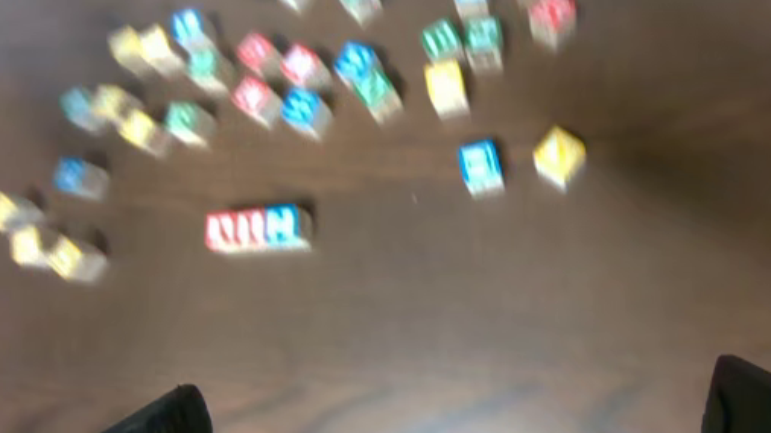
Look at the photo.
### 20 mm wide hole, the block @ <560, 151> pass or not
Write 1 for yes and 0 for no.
0

